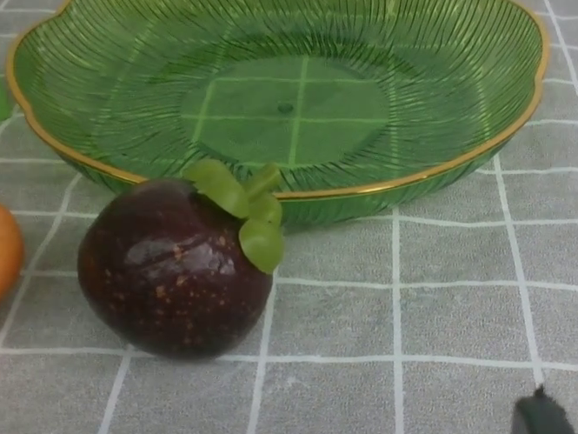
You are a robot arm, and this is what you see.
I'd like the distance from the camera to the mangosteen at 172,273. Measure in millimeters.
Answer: That's 248 mm.
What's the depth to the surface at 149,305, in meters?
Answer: 0.250 m from the camera.
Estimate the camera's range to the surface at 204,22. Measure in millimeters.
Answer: I'd estimate 468 mm.
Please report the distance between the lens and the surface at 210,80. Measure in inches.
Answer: Roughly 17.2 in from the viewpoint.
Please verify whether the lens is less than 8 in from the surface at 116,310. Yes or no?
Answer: no
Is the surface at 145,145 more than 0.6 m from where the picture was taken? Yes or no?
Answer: no
